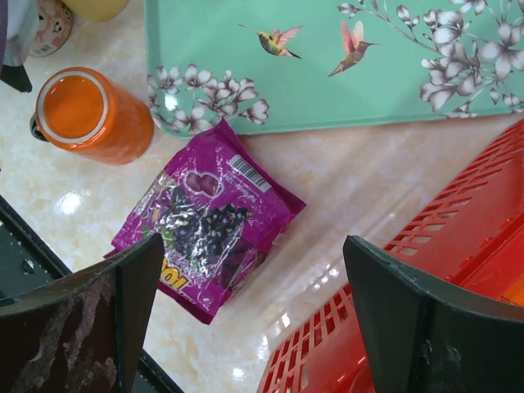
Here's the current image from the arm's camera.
Input: If the mug at (86, 115) and the purple pouch at (219, 212) are sorted by x with reverse=True, which ends up last, the mug at (86, 115) or the purple pouch at (219, 212)?
Output: the mug
Input: In Hebrew reading order, which of the purple pouch at (219, 212) or the mug at (86, 115) would be read first?
Output: the purple pouch
